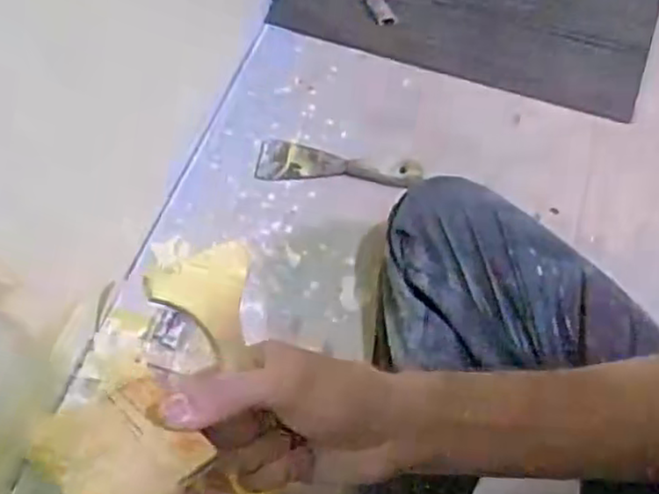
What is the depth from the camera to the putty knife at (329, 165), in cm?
79.6
